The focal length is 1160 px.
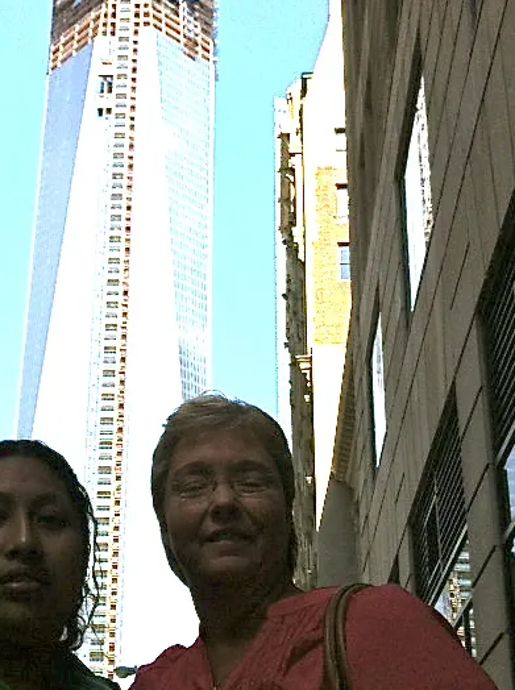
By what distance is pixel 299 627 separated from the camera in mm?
2197

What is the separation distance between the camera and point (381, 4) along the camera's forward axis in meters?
15.9

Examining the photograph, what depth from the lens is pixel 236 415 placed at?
2.57m

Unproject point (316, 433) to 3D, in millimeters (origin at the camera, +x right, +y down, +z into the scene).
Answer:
(1526, 2306, 30034)

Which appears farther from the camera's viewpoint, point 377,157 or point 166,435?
point 377,157

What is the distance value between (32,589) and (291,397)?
4314cm

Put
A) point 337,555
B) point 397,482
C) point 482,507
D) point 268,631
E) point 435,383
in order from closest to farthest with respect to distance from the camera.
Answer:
point 268,631, point 482,507, point 435,383, point 397,482, point 337,555

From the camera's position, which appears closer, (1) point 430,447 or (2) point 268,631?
(2) point 268,631

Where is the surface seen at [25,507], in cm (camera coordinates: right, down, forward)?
(-48, 34, 237)

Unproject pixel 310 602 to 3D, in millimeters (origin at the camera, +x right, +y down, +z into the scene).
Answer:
(103, 502, 2246)

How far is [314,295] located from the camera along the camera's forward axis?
3259cm

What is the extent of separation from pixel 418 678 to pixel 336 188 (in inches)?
1274

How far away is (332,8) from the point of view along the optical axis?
119ft

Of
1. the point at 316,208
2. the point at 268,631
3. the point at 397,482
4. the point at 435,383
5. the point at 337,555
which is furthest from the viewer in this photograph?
the point at 316,208

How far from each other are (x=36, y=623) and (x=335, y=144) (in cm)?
3272

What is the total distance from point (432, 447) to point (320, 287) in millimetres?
21111

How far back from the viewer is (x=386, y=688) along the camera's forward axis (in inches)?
77.1

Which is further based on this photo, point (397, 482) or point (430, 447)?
point (397, 482)

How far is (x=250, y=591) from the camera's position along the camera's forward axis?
2.39 m

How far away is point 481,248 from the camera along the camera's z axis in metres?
8.94

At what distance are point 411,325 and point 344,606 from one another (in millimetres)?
10486

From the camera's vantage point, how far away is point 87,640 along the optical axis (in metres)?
2.79

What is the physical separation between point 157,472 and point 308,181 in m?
32.3
